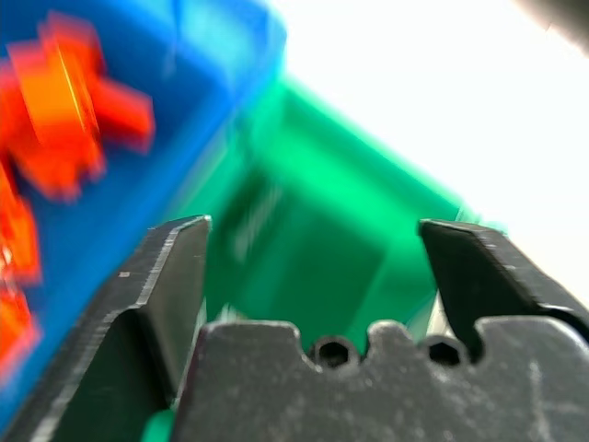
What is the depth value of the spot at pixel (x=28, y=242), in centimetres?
17.2 centimetres
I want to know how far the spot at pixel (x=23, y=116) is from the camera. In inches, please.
6.7 inches
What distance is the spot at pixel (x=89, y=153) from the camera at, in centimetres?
18.2 centimetres
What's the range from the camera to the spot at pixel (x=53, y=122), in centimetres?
16.2 centimetres
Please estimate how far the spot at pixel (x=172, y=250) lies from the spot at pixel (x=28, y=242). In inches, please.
5.7 inches
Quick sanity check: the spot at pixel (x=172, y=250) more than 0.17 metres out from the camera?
No
